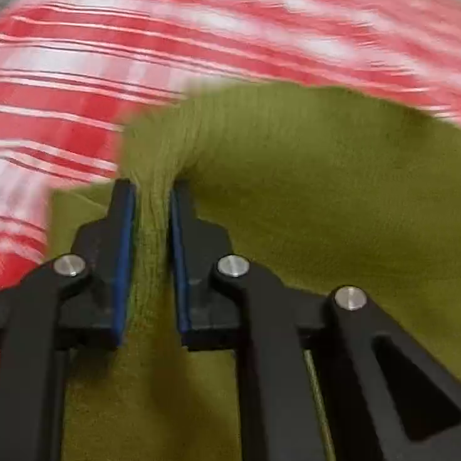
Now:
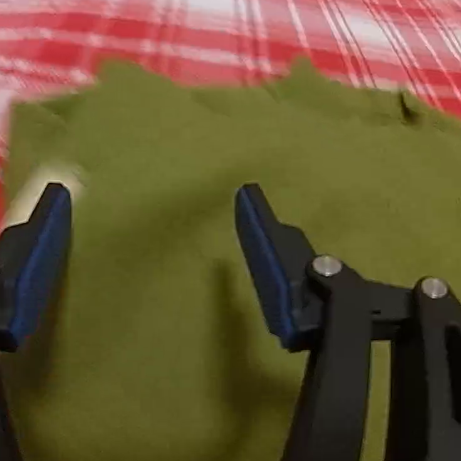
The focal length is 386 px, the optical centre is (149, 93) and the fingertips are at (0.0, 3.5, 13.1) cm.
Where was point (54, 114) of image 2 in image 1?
[90, 200]
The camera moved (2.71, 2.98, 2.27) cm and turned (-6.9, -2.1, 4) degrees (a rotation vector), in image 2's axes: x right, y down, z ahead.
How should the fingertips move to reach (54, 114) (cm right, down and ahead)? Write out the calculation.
In image 1: (90, 200)
Lens distortion: small
With the camera's turn undone = (90, 200) rotated by (6.9, 2.1, -4) degrees = (112, 154)
Shift in x = 112 - 54 = 58 px
Pixels from centre = 112 - 149 = -37 px
Depth = (focal length * move right - pixels from centre * move ahead) / shift = (386 * 2.71 - (-37) * 2.27) / 58 = (1046.06 - (-83.99)) / 58 = 1130.05 / 58 = 19.5 cm
Right of the camera = (x - centre x) * depth / focal length = (54 - 149) * 19.5 / 386 = -4.8 cm
Down from the camera = (y - centre y) * depth / focal length = (114 - 93) * 19.5 / 386 = 1.1 cm
Offset = (right, down, depth) - fingertips = (-4.8, 1.1, 19.5) - (0.0, 3.5, 13.1) = (-4.8, -2.4, 6.4) cm
Is that point where the fingertips would close? no
